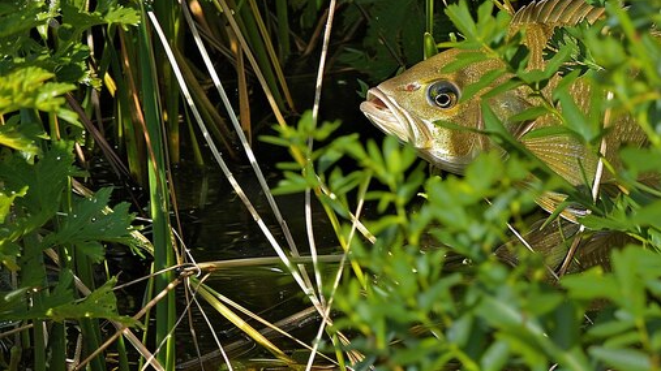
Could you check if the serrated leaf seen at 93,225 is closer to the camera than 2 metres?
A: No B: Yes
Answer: B
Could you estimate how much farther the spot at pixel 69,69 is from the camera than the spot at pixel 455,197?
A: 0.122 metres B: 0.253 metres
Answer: B
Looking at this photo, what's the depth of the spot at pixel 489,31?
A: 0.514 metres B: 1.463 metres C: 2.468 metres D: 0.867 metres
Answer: D
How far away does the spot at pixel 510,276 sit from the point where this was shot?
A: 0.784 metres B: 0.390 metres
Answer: A
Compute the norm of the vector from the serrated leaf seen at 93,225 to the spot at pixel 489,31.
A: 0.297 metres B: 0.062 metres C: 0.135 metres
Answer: A
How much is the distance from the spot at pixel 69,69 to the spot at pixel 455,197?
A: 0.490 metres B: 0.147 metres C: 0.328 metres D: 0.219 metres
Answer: C
